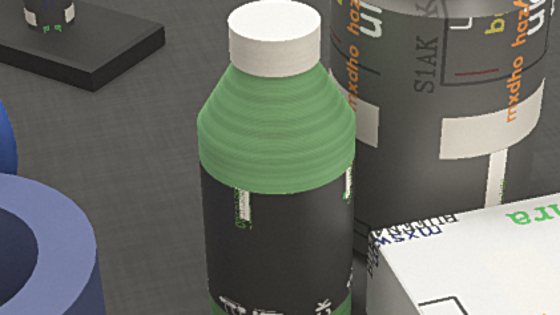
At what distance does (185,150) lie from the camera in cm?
53.6

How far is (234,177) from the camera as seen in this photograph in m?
0.377

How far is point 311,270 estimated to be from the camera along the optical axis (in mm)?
397

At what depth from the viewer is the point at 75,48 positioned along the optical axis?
593 millimetres

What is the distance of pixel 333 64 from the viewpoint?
435 millimetres

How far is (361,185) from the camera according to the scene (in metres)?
0.441

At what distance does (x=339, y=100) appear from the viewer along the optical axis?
38.4 cm

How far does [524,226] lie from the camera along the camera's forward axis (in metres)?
0.415

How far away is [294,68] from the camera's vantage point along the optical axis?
1.201ft

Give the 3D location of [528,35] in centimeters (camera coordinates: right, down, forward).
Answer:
(8.8, -4.3, 40.3)
